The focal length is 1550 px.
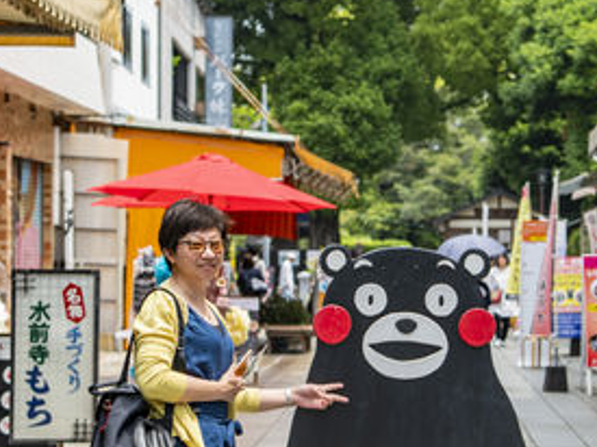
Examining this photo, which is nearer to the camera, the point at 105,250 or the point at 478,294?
the point at 478,294

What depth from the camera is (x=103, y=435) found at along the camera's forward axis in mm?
4898

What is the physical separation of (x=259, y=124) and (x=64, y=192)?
19772 mm

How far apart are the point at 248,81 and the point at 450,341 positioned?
144 ft

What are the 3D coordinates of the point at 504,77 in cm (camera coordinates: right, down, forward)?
(570, -406, 4290)

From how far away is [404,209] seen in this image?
7270 centimetres

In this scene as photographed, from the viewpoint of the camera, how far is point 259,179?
17.7 meters

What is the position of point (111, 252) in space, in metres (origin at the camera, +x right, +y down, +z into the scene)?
(-3.06, 0.49, 26.06)

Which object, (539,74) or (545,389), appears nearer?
(545,389)

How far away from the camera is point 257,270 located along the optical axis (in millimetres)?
28154

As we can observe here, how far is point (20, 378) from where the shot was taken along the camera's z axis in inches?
361

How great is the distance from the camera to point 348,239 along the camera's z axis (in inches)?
2532

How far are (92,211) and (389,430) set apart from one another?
2084cm

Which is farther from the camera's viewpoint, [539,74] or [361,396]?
[539,74]

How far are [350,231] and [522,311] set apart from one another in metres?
42.5

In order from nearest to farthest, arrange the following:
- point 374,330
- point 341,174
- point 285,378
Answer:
1. point 374,330
2. point 285,378
3. point 341,174

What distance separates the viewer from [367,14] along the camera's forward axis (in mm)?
46552

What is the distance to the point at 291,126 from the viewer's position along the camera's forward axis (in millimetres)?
45890

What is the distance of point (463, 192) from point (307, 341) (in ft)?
156

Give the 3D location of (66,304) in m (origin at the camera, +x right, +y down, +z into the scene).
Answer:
(-1.35, 0.48, 9.26)

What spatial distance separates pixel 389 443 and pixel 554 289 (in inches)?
633

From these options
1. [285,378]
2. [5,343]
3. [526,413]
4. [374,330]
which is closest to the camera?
[374,330]

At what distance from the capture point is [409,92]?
154 feet
